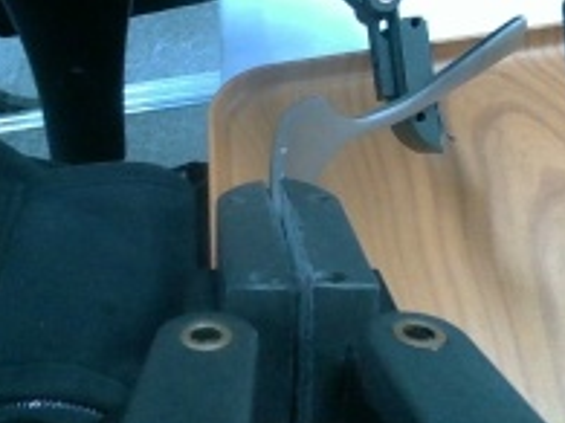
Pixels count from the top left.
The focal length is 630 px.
From the viewpoint of this photo, the spot at pixel (386, 218) is 274 mm away.
From the viewpoint of this photo, the spot at pixel (551, 186) is 277 mm away.
From the viewpoint of this photo, the spot at pixel (337, 363) is 85 mm away.
